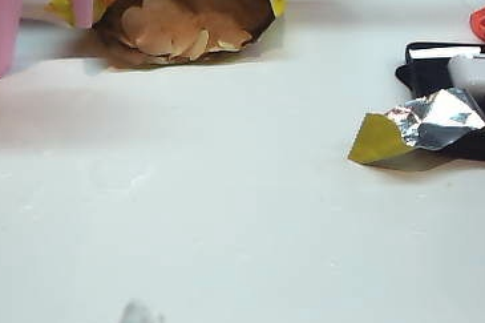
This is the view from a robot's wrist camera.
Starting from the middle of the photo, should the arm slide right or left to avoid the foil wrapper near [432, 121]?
Left.

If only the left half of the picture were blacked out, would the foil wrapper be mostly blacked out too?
No.

